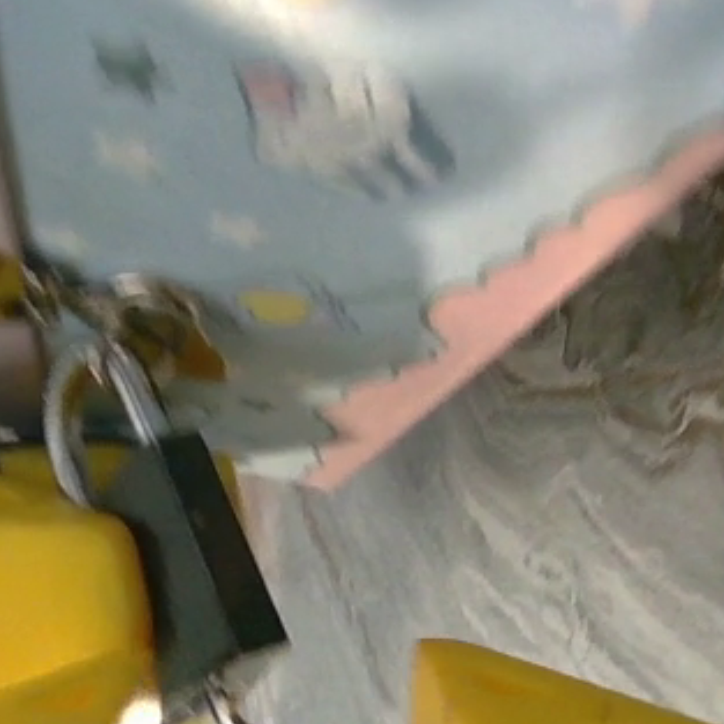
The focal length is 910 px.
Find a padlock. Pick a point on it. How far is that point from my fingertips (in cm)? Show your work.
Where the fingertips would meet: pixel (286, 690), depth ≈ 9.3 cm
Padlock: pixel (218, 625), depth ≈ 9.7 cm
Ahead = object depth - fingertip depth = 9.7 - 9.3 = 0.4 cm
Right of the fingertips ≈ -0.7 cm
Down from the fingertips ≈ -0.6 cm
Total distance = √(ahead² + right² + down²) = √(0.4² + (-0.7)² + (-0.6)²) = 1.0 cm
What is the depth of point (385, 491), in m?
0.254
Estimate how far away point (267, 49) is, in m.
0.073
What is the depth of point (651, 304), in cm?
14.0
